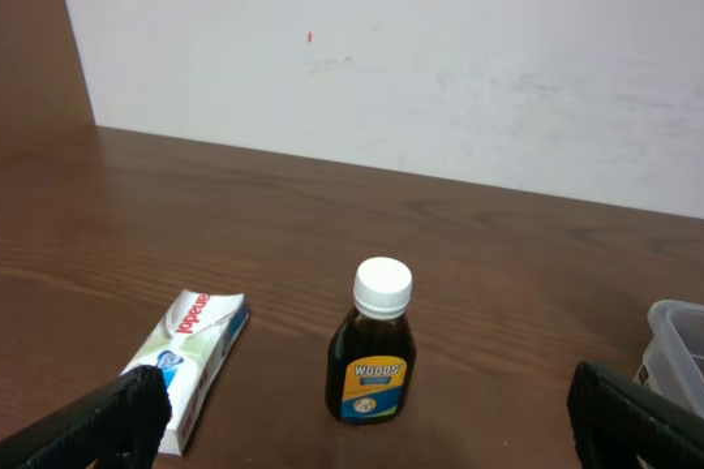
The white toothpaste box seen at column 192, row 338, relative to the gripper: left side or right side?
Left
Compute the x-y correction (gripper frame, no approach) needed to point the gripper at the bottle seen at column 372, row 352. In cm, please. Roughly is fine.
Right: 1cm / down: 9cm
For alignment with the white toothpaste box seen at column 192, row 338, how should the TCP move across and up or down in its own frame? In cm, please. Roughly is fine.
Left: 11cm / down: 11cm
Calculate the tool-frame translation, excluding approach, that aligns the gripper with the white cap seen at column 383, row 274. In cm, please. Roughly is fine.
Right: 1cm / down: 4cm
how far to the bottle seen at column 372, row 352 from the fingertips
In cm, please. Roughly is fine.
~14cm
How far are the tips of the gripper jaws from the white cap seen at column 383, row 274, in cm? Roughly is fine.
~13cm
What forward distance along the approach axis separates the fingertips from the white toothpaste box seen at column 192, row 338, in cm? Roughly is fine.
~15cm
